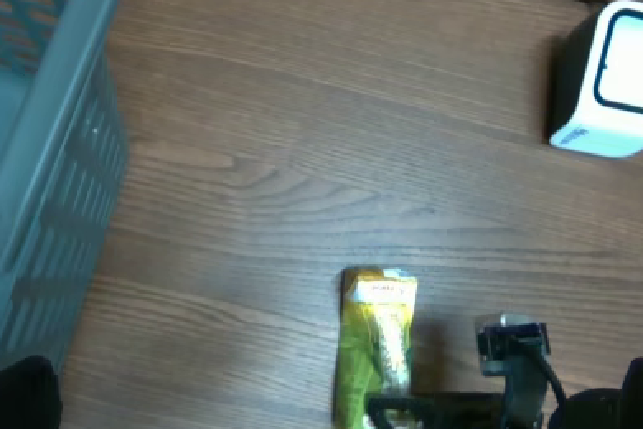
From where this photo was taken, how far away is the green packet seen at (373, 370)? 42.3 cm
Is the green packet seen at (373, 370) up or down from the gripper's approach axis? down
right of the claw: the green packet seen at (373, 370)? yes
